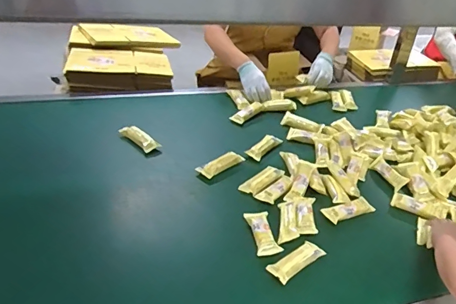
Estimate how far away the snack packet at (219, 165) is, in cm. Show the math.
Edge pixels: (199, 176), (240, 155)
Real span ≈ 12.5 cm
Apparent span = sqrt((240 - 199)^2 + (176 - 155)^2) = 46 px
Focal length ≈ 410 px
Distance = focal length * real span / apparent span = 410 * 12.5 / 46 = 111.4 cm
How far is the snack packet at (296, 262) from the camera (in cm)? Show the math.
Edge pixels: (274, 276), (316, 245)
Real span ≈ 11.0 cm
Apparent span = sqrt((316 - 274)^2 + (276 - 245)^2) = 52 px
Distance = focal length * real span / apparent span = 410 * 11.0 / 52 = 86.7 cm
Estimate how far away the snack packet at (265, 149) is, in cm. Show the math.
Edge pixels: (250, 158), (275, 136)
Real span ≈ 9.8 cm
Apparent span = sqrt((275 - 250)^2 + (158 - 136)^2) = 33 px
Distance = focal length * real span / apparent span = 410 * 9.8 / 33 = 121.8 cm
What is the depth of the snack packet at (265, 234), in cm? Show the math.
Edge pixels: (256, 212), (271, 256)
Real span ≈ 10.2 cm
Apparent span = sqrt((271 - 256)^2 + (256 - 212)^2) = 46 px
Distance = focal length * real span / apparent span = 410 * 10.2 / 46 = 90.9 cm
